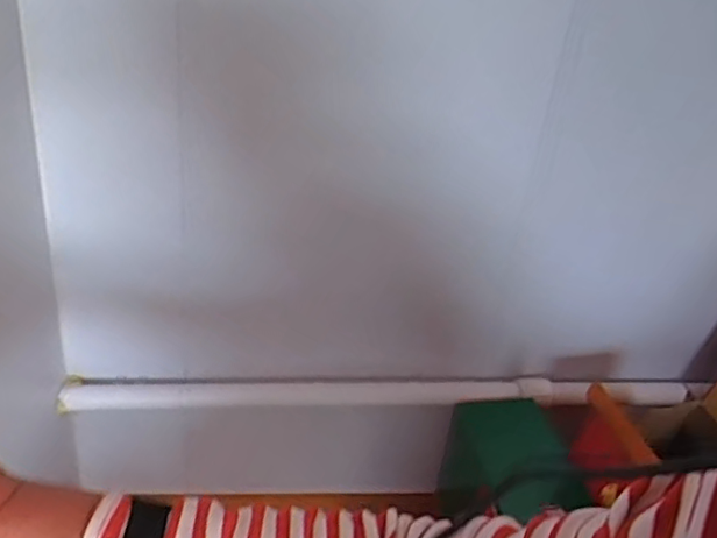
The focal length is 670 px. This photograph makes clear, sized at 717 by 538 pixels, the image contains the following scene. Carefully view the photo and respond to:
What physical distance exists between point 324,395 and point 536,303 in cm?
32.1

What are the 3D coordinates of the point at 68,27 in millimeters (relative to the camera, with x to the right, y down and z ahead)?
(-289, -240, 667)

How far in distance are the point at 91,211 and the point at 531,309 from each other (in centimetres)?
59.1

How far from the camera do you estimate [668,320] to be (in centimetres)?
96.6

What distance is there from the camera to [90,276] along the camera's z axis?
0.805m

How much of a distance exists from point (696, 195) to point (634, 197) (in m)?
0.082

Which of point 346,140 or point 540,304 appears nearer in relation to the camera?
point 346,140

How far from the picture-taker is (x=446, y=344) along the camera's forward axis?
0.999 meters

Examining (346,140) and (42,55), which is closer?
(42,55)

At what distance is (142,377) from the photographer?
86.2 centimetres

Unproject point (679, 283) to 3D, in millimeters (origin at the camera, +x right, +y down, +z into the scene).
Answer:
(438, 20, 915)

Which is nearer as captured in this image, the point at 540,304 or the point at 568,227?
the point at 568,227

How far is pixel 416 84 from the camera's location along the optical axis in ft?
2.109

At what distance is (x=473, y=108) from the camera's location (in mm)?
623

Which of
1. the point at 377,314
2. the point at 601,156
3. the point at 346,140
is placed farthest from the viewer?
the point at 377,314

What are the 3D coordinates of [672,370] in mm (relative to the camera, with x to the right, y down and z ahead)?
(484, 157, 1034)

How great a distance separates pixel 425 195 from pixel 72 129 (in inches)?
16.03

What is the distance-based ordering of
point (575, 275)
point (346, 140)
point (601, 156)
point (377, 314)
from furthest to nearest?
1. point (377, 314)
2. point (575, 275)
3. point (346, 140)
4. point (601, 156)

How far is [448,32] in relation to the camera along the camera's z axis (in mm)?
526

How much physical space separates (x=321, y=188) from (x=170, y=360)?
29.7 cm

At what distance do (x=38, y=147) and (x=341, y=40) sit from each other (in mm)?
353

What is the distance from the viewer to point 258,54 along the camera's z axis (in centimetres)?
70.9

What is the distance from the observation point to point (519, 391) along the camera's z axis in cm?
87.8
